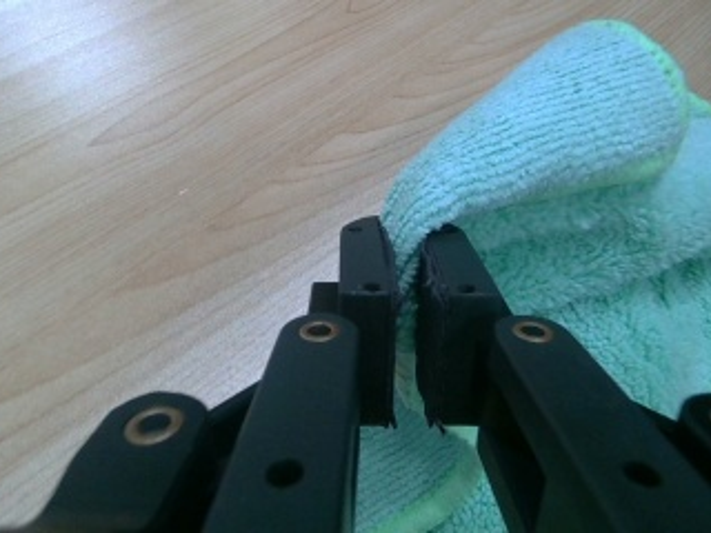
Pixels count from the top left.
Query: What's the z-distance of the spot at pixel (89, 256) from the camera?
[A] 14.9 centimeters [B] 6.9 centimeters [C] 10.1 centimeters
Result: [A]
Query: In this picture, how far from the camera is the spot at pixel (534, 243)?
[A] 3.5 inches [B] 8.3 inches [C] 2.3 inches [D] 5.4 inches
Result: [D]
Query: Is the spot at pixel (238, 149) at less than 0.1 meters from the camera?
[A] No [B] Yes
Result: [A]
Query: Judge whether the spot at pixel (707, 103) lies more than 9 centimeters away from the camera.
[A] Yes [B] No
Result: [A]
